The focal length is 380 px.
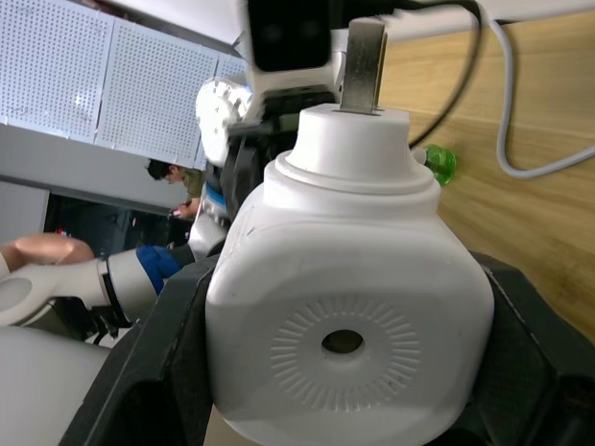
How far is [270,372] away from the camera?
0.253 ft

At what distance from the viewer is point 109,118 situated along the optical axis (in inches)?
52.47

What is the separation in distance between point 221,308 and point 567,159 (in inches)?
13.17

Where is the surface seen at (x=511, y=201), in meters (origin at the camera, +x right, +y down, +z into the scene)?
(0.202, -0.020, 0.344)

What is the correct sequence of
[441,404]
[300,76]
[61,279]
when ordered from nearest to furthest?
[441,404], [300,76], [61,279]

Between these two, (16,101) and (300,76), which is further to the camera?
(16,101)

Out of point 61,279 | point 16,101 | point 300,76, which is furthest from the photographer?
point 16,101

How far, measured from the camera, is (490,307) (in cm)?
7.2

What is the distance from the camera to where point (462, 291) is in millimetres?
69

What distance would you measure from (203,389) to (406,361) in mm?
42

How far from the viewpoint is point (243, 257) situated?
68 millimetres

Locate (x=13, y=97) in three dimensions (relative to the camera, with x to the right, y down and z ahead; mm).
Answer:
(-939, -417, 1219)

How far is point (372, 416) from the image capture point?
83 millimetres

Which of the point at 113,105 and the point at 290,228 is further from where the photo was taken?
the point at 113,105

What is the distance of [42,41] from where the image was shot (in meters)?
1.18

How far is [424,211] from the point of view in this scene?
0.242ft

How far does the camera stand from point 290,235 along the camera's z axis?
0.07 m

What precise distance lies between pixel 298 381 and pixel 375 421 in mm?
21

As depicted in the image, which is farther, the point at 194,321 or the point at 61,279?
the point at 61,279

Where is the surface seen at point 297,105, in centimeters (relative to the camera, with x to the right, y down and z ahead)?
(0.0, -6.3, 19.9)

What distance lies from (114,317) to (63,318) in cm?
4.0

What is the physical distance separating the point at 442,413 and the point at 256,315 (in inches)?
1.91

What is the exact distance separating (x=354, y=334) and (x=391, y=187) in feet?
0.10
